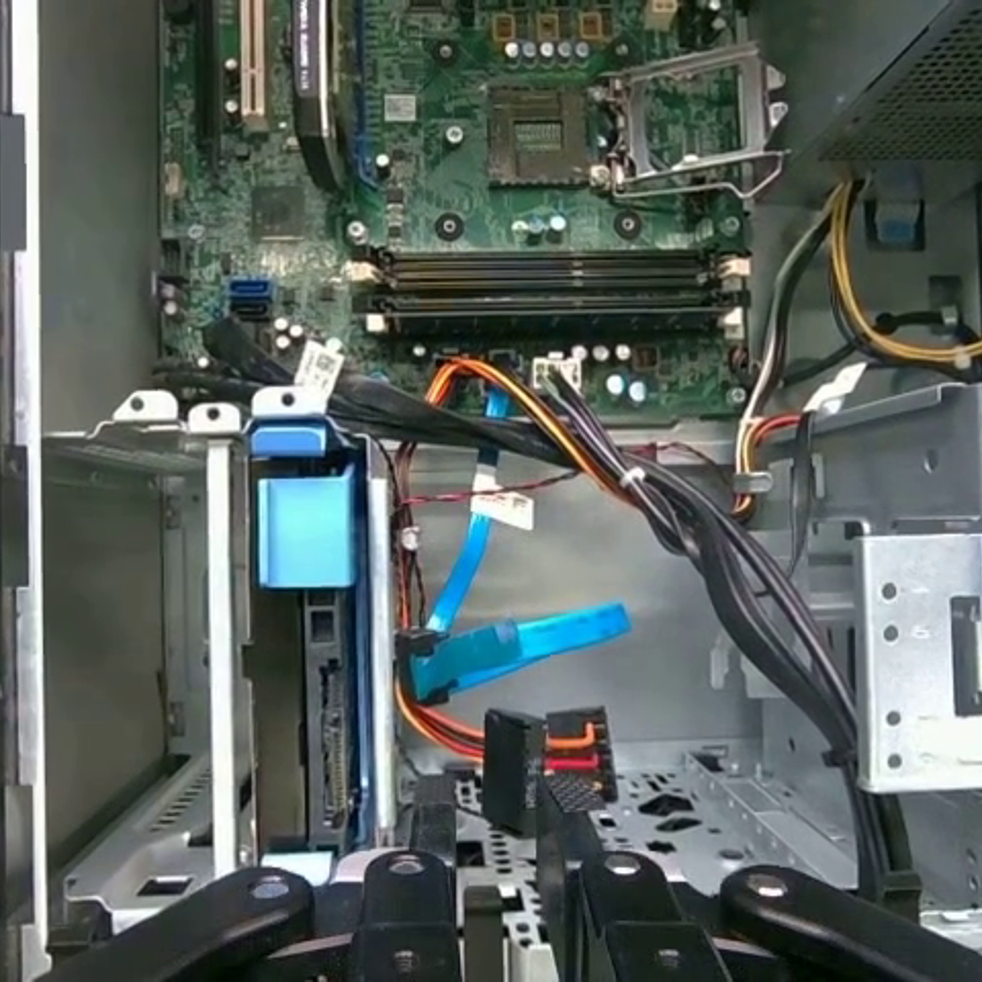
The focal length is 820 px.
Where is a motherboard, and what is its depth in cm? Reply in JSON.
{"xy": [408, 185], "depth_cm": 33.8}
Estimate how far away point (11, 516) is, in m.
0.180
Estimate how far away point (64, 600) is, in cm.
24.6
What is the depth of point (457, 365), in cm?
30.4
